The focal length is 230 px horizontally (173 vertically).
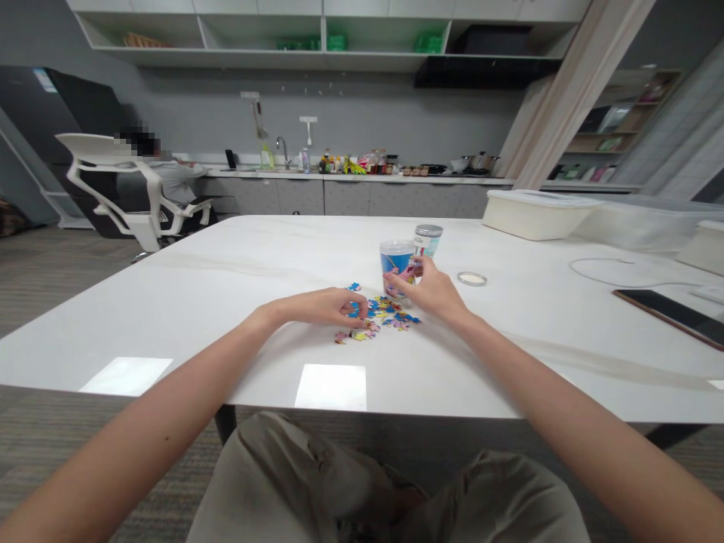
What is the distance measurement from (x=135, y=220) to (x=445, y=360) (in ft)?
7.024

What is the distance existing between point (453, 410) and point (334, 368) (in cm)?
13.6

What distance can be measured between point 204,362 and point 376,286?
311 mm

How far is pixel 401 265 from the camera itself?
0.362 meters

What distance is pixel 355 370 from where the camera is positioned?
10.94 inches

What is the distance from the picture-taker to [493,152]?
89.14 inches

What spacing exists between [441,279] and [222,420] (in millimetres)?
695

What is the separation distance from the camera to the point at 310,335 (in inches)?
12.85

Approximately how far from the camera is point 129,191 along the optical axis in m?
1.443

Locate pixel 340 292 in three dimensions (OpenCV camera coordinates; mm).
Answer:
(-30, 39, 318)

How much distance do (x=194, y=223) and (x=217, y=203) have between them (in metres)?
0.312

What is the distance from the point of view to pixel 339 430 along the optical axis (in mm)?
766

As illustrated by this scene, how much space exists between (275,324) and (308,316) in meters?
0.041

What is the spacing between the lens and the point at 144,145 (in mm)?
1373

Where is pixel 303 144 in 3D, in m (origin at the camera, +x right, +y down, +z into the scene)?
(-0.558, -1.594, 2.199)

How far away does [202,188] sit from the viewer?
206.6 centimetres

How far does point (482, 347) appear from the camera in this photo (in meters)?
0.267

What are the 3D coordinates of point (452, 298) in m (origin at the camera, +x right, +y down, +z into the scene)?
(0.119, 0.047, 0.319)
